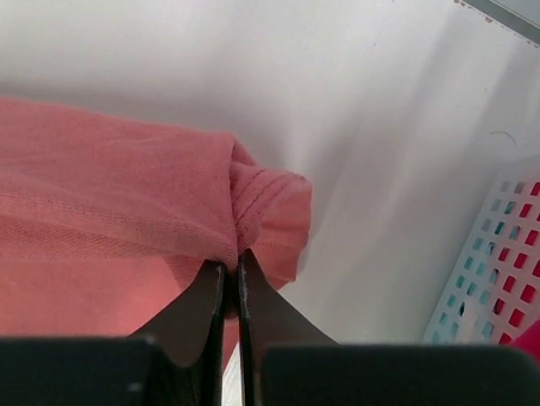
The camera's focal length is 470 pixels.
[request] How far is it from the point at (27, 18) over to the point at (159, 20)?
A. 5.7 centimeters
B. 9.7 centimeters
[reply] A
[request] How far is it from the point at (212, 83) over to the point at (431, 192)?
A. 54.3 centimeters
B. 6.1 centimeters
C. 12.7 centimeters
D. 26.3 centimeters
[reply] C
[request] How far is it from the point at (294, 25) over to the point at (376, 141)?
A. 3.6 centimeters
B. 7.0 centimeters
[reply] B
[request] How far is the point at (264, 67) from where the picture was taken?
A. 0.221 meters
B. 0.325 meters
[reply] A
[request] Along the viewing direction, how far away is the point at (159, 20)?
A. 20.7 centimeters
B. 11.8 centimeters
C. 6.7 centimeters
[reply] A
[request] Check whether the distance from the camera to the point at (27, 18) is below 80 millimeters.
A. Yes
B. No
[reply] B
